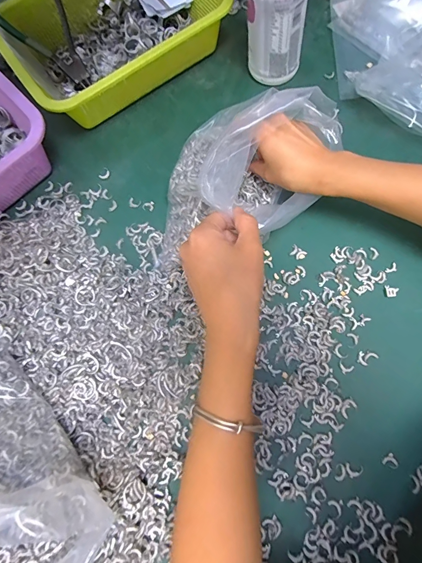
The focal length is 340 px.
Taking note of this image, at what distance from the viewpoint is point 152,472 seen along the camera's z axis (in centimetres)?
33.6

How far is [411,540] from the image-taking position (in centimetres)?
29.4

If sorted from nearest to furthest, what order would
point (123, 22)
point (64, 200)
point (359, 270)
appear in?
point (359, 270)
point (64, 200)
point (123, 22)

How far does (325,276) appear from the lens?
0.369 m

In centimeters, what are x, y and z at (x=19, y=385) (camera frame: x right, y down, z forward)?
(-17.9, 9.8, 33.6)

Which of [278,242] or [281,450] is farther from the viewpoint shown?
[278,242]

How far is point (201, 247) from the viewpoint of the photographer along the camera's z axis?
0.869ft

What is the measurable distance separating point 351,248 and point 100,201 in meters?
0.304

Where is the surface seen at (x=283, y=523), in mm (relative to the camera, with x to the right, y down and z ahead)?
(68, 221, 313)

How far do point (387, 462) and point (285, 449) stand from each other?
95 millimetres

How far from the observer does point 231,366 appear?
248 millimetres

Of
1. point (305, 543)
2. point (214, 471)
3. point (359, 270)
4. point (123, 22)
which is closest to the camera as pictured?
point (214, 471)

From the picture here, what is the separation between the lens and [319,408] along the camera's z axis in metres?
0.333

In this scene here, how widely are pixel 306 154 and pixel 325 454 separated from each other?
288mm

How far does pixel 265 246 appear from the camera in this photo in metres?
0.388

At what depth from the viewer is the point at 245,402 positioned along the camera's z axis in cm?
25.4

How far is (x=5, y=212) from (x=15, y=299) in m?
0.115

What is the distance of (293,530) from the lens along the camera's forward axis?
310mm

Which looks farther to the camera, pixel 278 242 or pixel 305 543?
pixel 278 242

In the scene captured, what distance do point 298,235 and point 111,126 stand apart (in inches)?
11.22

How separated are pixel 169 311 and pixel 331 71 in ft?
1.250

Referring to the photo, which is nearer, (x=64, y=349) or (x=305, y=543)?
(x=305, y=543)

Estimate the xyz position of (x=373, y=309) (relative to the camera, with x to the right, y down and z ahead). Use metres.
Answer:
(0.173, 0.029, 0.352)
